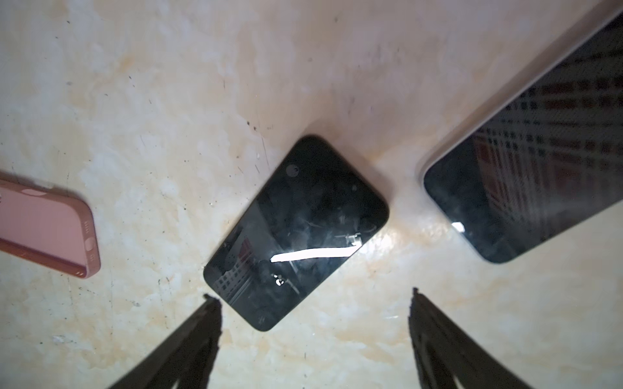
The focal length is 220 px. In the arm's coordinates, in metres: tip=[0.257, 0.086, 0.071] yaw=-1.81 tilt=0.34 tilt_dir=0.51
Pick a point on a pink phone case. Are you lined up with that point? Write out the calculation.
Pink phone case: at (61, 224)
Going straight down, the gripper lands at: (332, 251)
Error right in the picture: about -0.257 m
Error up in the picture: about -0.003 m
Picture right, in the arm's axes = (cos(yaw), sin(yaw)) = (cos(-1.81), sin(-1.81)) = (-0.237, -0.972)
Picture up, in the arm's axes = (-sin(yaw), cos(yaw)) = (0.972, -0.237)
Move = error right * picture right + error up * picture up = -0.257 * (-0.237, -0.972) + (-0.003) * (0.972, -0.237) = (0.058, 0.251) m
New position = tip + move = (0.257, 0.086) + (0.058, 0.251) = (0.315, 0.337) m
Distance to move = sqrt(0.058^2 + 0.251^2) = 0.258 m
Lined up (within 0.02 m)? 0.258 >= 0.02, so no
